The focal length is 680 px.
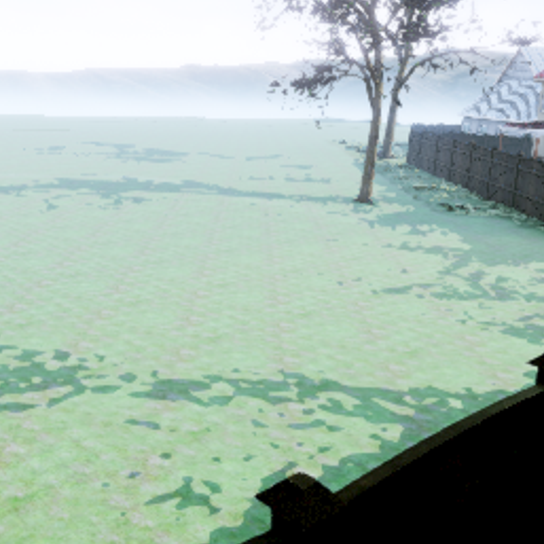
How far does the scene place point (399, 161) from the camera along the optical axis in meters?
51.4

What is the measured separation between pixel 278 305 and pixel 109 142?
45327mm

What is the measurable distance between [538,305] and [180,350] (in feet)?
29.3

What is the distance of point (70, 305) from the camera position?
13.7 metres

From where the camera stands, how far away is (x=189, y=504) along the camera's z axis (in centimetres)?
759

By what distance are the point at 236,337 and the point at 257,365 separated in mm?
1297

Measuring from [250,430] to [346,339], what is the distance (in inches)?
167

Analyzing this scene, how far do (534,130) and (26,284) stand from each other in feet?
109

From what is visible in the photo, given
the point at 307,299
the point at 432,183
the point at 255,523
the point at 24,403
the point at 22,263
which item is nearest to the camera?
the point at 255,523

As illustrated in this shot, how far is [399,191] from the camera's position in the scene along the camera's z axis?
3513 centimetres

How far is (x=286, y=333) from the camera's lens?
13.2m

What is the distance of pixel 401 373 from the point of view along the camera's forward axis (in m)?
11.8

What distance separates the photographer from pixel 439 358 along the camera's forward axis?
12.6 metres

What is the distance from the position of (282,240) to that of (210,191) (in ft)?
34.9

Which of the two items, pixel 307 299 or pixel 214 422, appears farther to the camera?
pixel 307 299

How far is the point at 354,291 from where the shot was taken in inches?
647

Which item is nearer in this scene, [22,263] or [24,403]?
[24,403]

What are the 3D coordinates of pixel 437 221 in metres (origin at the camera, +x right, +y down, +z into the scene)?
(6.30, -2.04, 27.13)

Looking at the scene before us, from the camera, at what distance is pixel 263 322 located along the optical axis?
44.9 ft

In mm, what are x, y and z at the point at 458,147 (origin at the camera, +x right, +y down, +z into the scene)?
(10140, -7003, 38510)

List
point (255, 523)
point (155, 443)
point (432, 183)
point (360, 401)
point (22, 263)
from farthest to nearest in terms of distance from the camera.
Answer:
point (432, 183)
point (22, 263)
point (360, 401)
point (155, 443)
point (255, 523)

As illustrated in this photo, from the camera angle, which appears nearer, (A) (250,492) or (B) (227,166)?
(A) (250,492)

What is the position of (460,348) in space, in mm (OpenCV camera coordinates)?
(3449, 1387, 13224)
